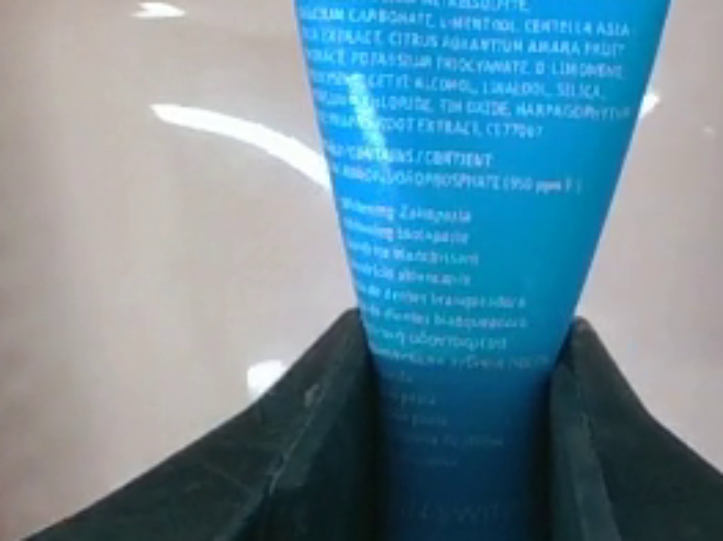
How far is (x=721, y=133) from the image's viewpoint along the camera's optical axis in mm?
247

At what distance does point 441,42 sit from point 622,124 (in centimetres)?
2.0

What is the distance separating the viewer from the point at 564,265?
11.9cm

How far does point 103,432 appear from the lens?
320 millimetres

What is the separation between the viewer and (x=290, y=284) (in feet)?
0.96

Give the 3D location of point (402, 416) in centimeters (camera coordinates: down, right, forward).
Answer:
(1.5, 0.5, 12.5)

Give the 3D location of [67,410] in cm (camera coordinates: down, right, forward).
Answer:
(3.6, -7.5, 32.4)

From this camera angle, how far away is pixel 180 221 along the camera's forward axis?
304 mm

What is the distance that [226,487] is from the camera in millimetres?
93

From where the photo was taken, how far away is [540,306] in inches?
4.72

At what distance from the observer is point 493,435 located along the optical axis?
0.12m

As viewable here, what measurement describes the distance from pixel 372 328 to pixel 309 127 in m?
0.17

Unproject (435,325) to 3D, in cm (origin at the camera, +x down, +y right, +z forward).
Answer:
(0.5, 0.8, 12.2)

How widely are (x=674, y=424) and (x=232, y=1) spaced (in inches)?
5.67

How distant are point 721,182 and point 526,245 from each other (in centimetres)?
14.4

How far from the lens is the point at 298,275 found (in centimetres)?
29.2
